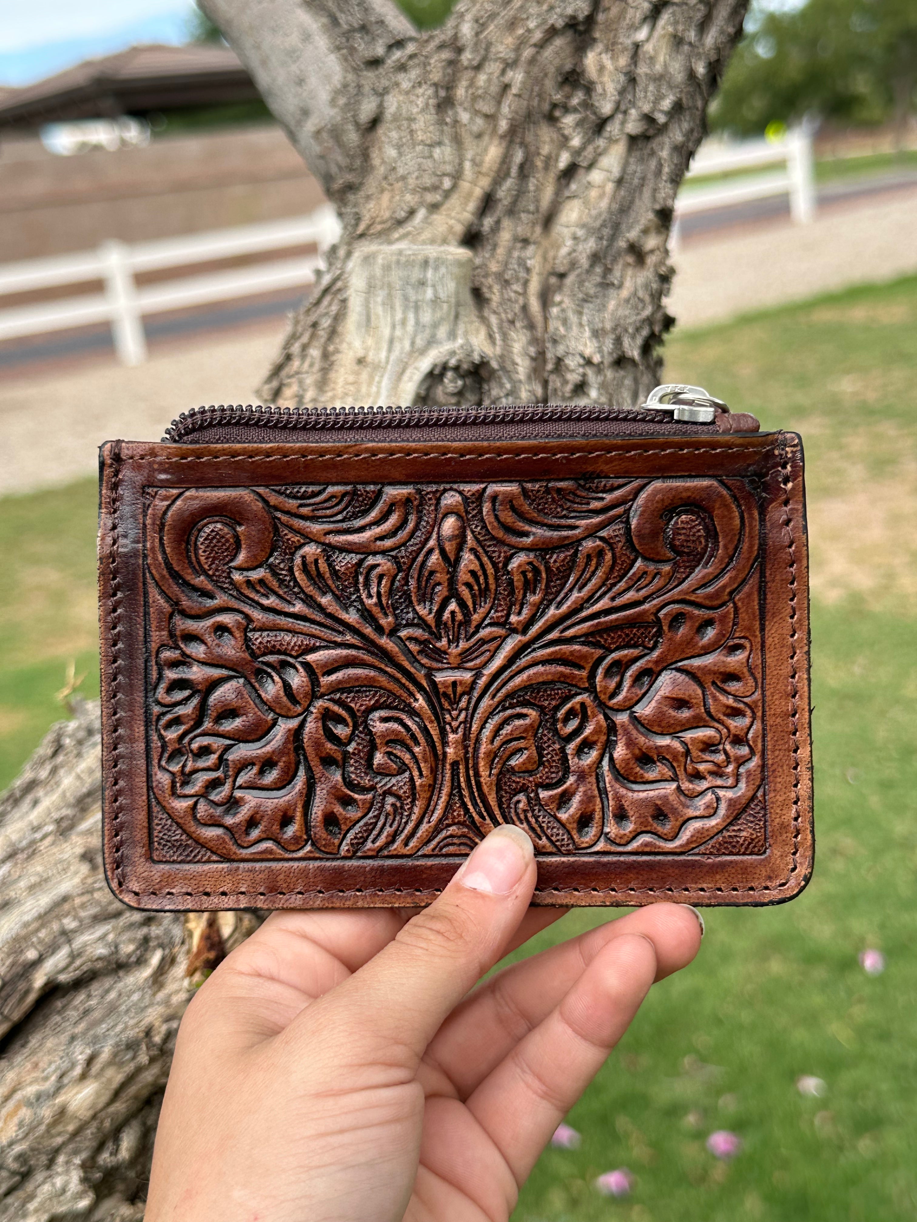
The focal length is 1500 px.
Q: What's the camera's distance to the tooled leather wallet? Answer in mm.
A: 274 mm
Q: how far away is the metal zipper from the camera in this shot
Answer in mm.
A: 272 mm
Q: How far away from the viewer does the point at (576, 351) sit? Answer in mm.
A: 331 mm
